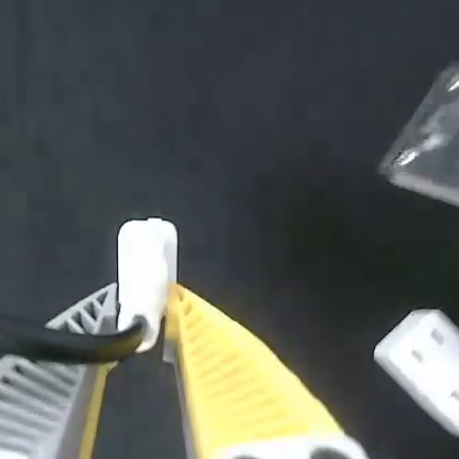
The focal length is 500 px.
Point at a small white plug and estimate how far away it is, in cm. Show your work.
Location: (147, 244)
Edge pixels: (118, 285), (169, 285)
Size in pixels = 169 - 118 = 51 px
Physical size ≈ 1.2 cm
Distance = focal length · physical size / size in pixels = 500 · 1.2 / 51 = 11.8 cm
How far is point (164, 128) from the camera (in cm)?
26.6
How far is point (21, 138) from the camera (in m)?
0.270
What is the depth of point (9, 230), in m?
0.258
